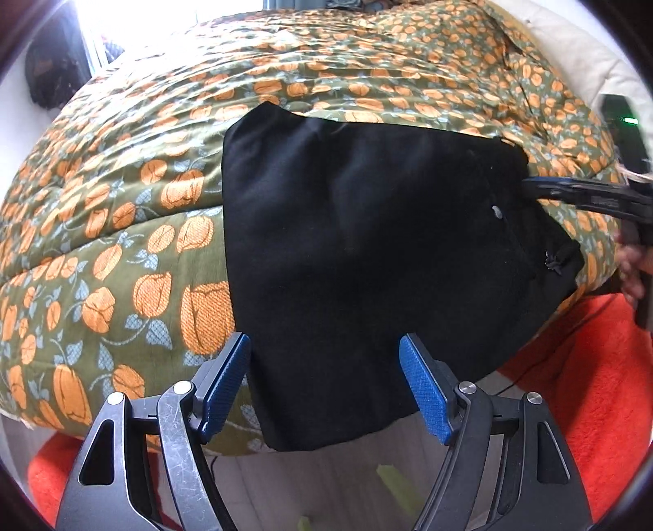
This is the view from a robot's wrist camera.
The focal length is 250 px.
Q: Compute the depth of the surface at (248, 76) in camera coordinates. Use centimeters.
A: 32.5 centimetres
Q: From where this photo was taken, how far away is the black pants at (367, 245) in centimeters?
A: 14.2 centimetres
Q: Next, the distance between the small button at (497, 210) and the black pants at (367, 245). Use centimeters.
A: 12.0 centimetres
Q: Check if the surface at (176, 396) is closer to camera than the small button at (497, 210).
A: yes
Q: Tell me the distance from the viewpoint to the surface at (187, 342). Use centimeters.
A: 14.0 centimetres
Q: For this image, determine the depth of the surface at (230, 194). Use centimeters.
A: 16.0 centimetres
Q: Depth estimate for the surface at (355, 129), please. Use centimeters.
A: 17.9 centimetres
